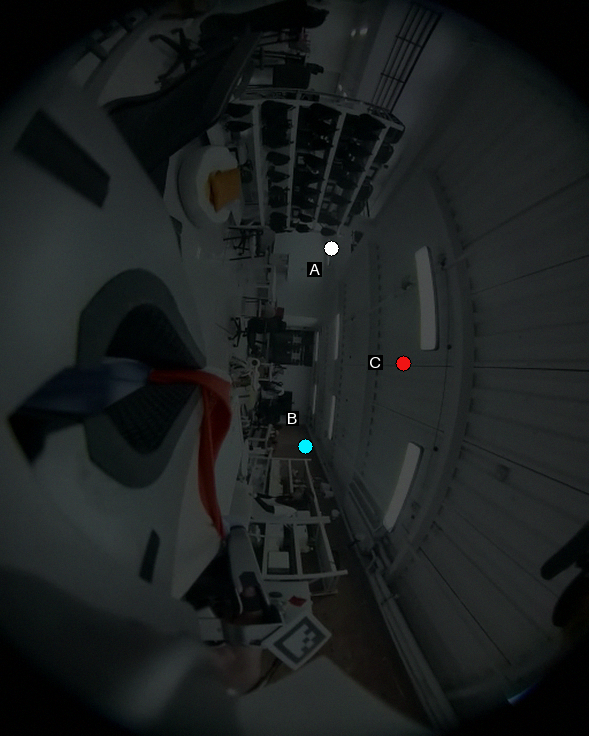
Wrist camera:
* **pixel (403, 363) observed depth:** 8 feet
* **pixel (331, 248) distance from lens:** 14 feet
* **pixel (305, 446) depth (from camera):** 17 feet
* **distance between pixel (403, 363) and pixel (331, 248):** 13 feet
